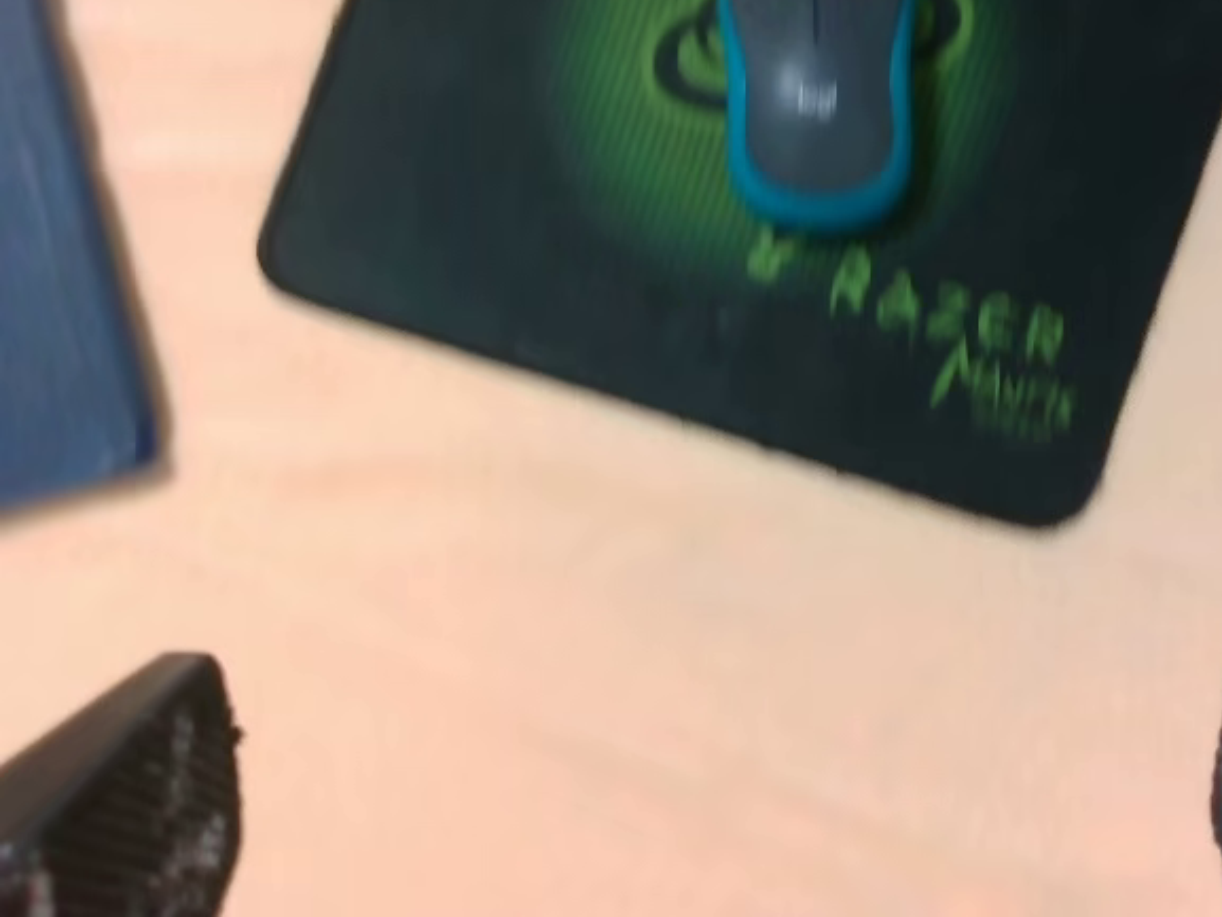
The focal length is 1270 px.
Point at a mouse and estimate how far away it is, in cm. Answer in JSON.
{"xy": [816, 1], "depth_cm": 37.8}
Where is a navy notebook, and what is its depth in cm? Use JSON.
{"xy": [77, 420], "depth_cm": 42.3}
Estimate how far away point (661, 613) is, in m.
0.400
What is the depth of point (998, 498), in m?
0.392
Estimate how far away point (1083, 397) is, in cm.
39.2
